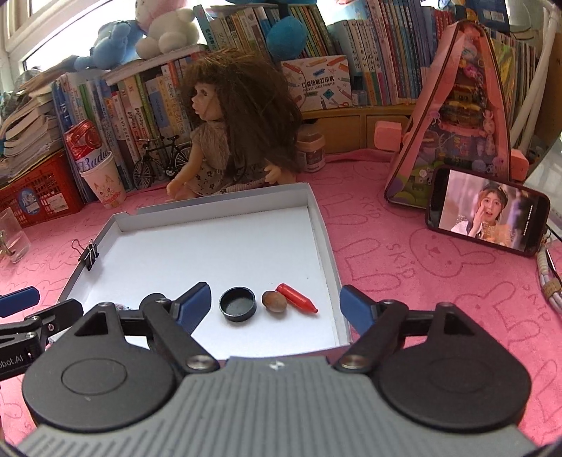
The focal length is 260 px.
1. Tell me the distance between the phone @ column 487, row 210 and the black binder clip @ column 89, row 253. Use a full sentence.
The real-world distance between the phone @ column 487, row 210 and the black binder clip @ column 89, row 253 is approximately 49.6 centimetres.
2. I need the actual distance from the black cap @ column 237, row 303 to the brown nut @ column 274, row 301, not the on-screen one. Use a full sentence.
Taking depth into account, the black cap @ column 237, row 303 and the brown nut @ column 274, row 301 are 3.7 centimetres apart.
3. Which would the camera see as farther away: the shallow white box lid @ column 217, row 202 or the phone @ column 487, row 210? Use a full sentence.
From the camera's viewpoint, the farther of the shallow white box lid @ column 217, row 202 and the phone @ column 487, row 210 is the shallow white box lid.
